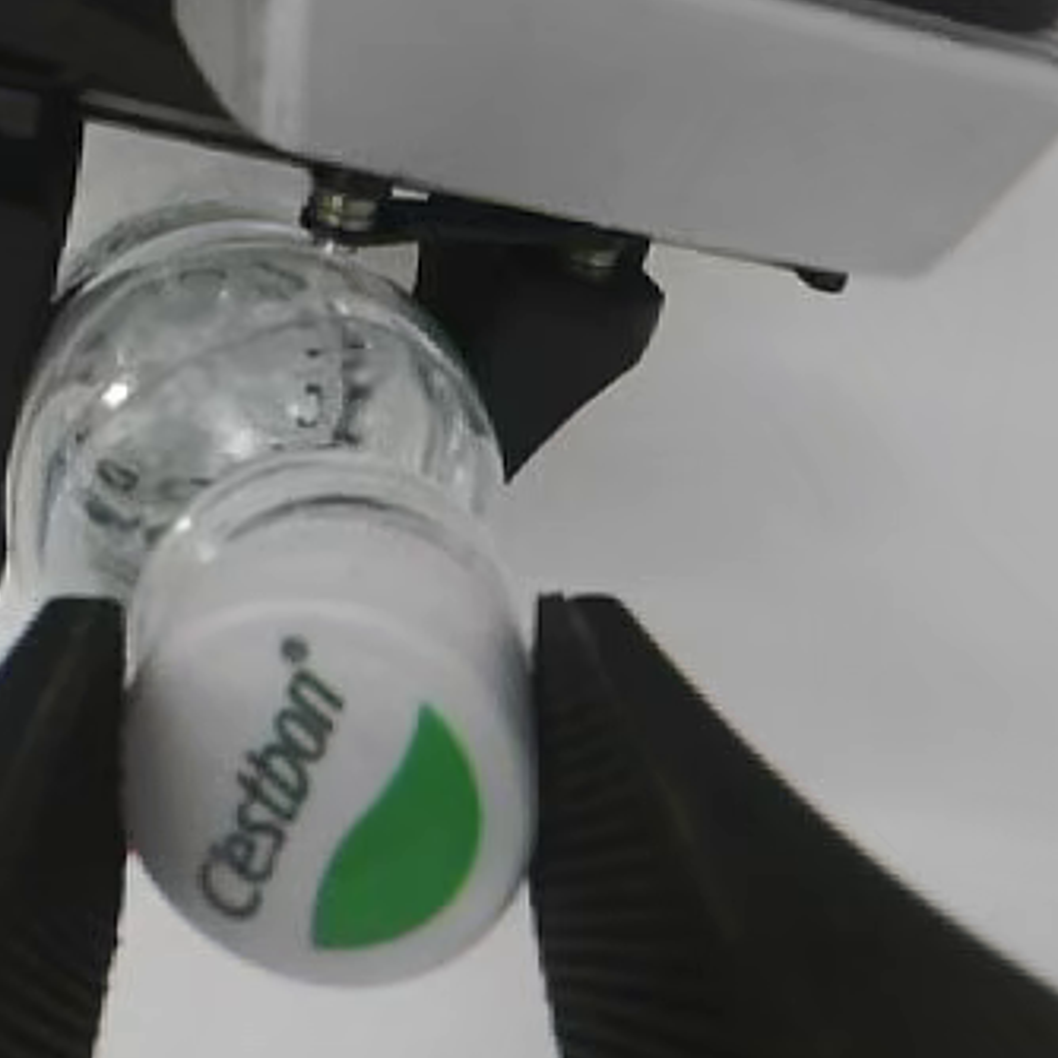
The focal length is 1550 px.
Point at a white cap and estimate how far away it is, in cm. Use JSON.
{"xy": [331, 796], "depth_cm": 10.8}
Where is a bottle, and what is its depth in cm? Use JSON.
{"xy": [267, 356], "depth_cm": 17.0}
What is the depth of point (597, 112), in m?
0.118
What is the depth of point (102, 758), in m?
0.106
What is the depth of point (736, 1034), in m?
0.069
